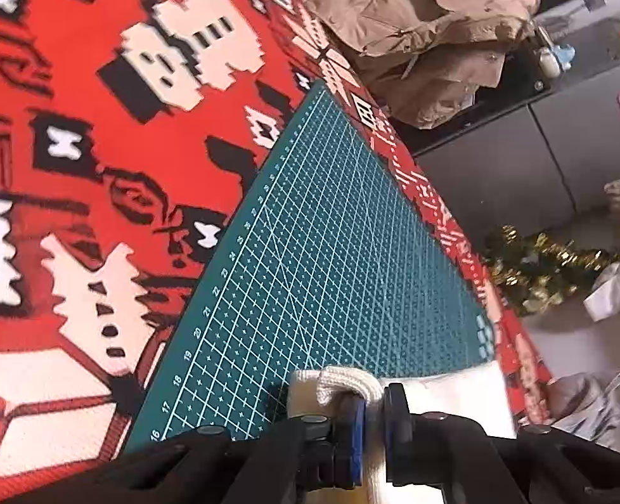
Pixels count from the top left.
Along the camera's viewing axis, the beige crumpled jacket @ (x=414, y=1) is 85.0 centimeters out.
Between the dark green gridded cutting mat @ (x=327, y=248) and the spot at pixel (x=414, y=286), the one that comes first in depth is the dark green gridded cutting mat @ (x=327, y=248).
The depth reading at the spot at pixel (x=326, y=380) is 15.3 centimeters.
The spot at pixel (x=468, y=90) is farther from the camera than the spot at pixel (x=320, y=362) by 87.0 centimeters.
